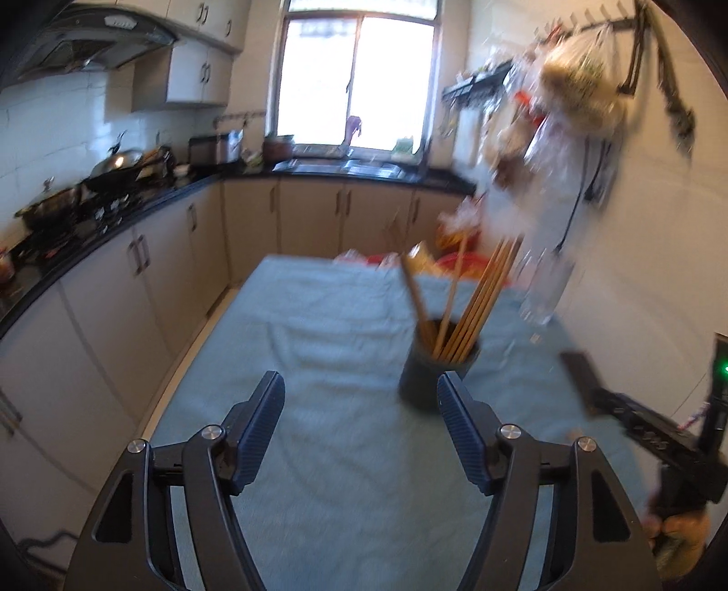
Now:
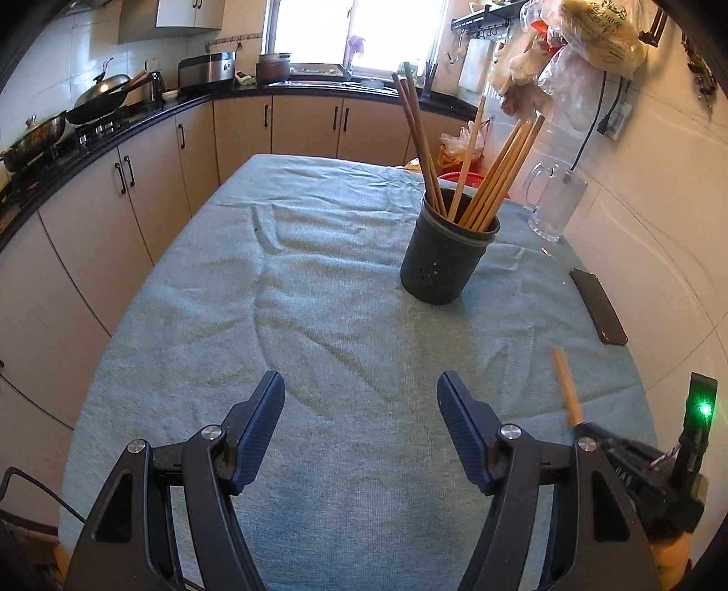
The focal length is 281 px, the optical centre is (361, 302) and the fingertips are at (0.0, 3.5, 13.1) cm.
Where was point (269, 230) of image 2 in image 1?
[283, 347]
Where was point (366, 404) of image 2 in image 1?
[371, 499]
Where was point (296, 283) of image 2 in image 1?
[309, 402]
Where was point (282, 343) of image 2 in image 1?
[301, 454]
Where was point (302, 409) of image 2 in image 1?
[319, 506]
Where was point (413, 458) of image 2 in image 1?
[408, 537]
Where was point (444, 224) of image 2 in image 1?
[431, 356]
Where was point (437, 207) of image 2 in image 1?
[426, 339]
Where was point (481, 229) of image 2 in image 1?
[463, 355]
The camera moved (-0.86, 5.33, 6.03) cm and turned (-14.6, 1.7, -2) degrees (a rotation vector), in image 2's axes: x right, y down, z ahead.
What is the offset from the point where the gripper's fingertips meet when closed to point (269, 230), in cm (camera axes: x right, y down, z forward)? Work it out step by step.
In image 1: (283, 347)
Lens distortion: too large to triangulate
Depth by eye ≈ 33.6 cm
Right of the camera ≈ -11.9 cm
Down from the camera ≈ -9.3 cm
Offset = (right, down, depth) − fingertips = (-11.9, -9.3, 33.6) − (0.0, 3.5, 13.1) = (-11.9, -12.8, 20.5) cm
If I closed now, would that point be between the fingertips? no
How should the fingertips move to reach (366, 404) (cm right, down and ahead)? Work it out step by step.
In image 1: (371, 499)
Lens distortion: too large to triangulate
Depth by eye ≈ 21.2 cm
Right of the camera ≈ 0.4 cm
Down from the camera ≈ 8.1 cm
Offset = (right, down, depth) − fingertips = (0.4, 8.1, 21.2) − (0.0, 3.5, 13.1) = (0.4, 4.6, 8.1) cm
If I closed now, would that point be between the fingertips? no
